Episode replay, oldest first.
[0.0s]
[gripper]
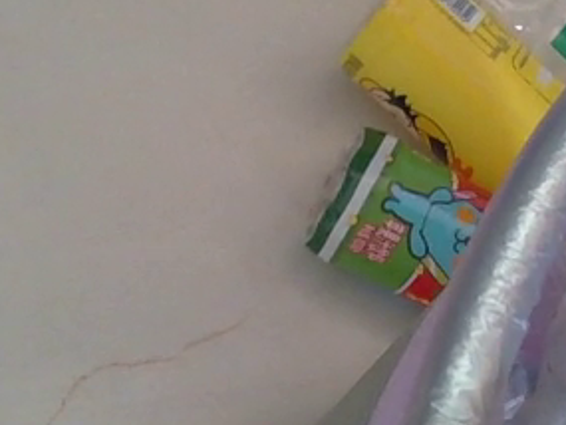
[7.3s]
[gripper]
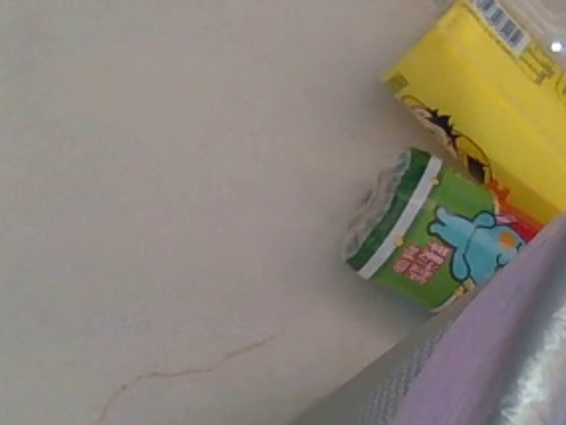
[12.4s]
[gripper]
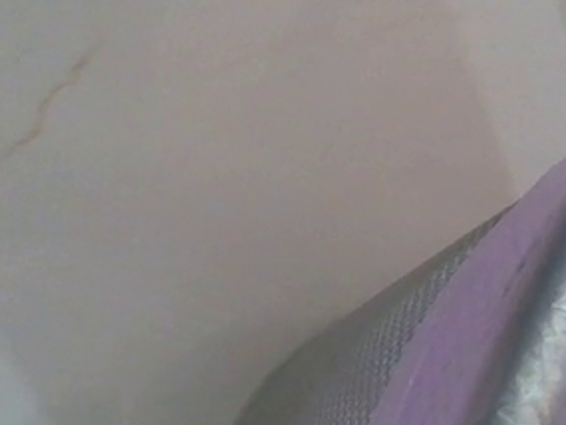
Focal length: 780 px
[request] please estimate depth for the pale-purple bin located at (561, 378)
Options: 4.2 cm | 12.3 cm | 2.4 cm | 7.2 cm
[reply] 7.2 cm
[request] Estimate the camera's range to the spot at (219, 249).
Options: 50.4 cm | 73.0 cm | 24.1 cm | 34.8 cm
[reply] 34.8 cm
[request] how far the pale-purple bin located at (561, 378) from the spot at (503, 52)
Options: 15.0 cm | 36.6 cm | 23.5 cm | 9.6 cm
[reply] 36.6 cm
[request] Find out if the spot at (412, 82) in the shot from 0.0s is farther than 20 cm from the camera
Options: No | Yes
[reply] Yes
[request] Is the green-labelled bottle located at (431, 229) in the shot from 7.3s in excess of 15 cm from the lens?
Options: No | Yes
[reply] Yes
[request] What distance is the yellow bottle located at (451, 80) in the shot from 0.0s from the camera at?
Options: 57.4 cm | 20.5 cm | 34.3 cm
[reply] 34.3 cm
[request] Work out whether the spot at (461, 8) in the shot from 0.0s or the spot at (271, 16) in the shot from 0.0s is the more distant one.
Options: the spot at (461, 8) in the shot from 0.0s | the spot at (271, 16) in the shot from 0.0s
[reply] the spot at (271, 16) in the shot from 0.0s
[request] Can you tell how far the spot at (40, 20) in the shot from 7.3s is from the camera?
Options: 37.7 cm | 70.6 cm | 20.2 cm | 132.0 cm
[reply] 37.7 cm
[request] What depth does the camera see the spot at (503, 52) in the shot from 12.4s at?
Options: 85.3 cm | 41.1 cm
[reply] 41.1 cm
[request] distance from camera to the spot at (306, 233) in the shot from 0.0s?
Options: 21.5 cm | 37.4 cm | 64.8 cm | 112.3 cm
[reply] 37.4 cm
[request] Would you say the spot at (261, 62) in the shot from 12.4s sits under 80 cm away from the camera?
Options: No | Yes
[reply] Yes
